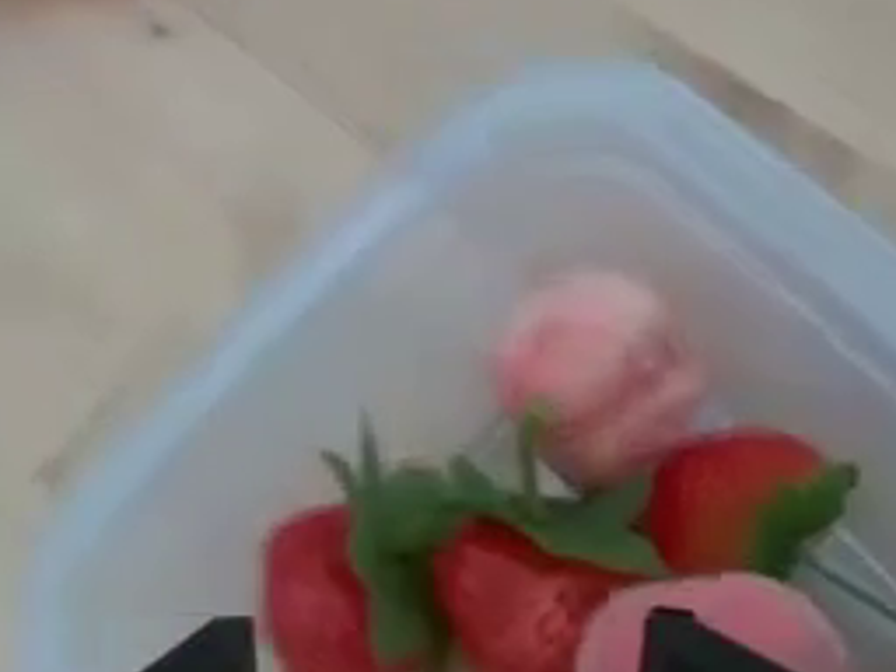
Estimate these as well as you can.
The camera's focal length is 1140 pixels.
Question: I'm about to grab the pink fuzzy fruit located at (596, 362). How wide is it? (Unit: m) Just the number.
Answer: 0.031

